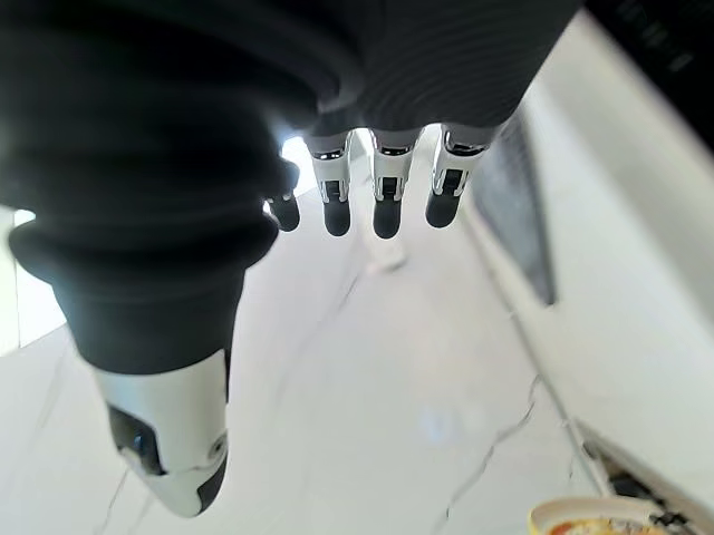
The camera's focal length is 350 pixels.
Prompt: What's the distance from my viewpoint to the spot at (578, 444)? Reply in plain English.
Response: The depth is 60.1 cm.

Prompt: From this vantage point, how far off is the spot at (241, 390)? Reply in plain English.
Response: 84.0 cm.

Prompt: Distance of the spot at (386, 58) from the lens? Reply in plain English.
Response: The camera is 6.9 cm from the spot at (386, 58).

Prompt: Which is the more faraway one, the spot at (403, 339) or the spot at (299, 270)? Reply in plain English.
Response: It would be the spot at (299, 270).

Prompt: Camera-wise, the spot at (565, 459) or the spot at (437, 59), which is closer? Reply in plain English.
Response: The nearer one is the spot at (437, 59).

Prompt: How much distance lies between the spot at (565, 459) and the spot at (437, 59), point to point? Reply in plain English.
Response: About 74.3 cm, straight-line.

